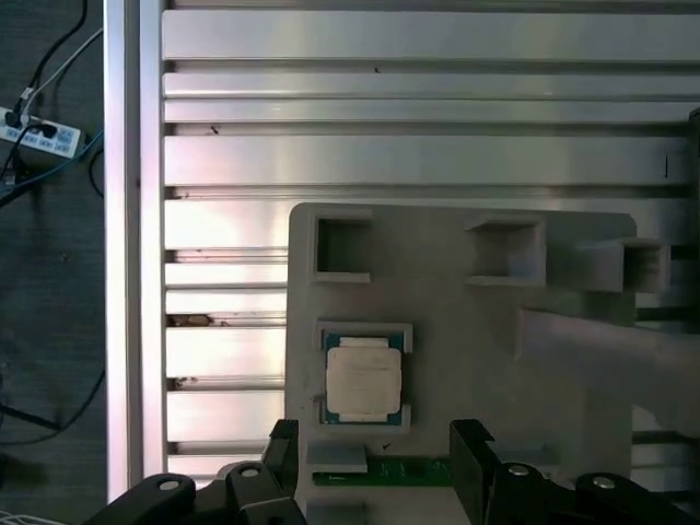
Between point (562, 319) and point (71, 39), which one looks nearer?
point (562, 319)

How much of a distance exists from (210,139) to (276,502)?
229mm

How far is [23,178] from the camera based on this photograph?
40.52 inches

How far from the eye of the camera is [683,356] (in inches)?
5.19

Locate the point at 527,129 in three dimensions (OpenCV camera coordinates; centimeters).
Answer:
(11.4, -8.9, 27.4)

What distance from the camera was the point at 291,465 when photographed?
128 mm

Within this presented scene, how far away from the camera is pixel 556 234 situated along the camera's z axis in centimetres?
26.7

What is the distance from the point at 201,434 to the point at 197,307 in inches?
3.11

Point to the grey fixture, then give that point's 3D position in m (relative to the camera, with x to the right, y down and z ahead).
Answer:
(470, 350), at (0.075, 0.050, 0.266)

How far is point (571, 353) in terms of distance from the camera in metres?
0.206

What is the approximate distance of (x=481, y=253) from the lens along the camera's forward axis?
0.870 feet

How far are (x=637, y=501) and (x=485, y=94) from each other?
9.42 inches

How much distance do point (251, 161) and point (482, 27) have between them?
169mm

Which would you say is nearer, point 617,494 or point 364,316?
point 617,494

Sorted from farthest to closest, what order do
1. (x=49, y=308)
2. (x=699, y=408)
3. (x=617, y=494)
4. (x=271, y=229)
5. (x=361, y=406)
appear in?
1. (x=49, y=308)
2. (x=271, y=229)
3. (x=361, y=406)
4. (x=699, y=408)
5. (x=617, y=494)

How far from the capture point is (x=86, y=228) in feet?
3.471

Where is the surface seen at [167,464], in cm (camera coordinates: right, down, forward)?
(-11.2, 12.1, 26.7)

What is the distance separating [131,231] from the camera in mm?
268

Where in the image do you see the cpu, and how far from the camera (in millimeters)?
[363, 378], 249 millimeters
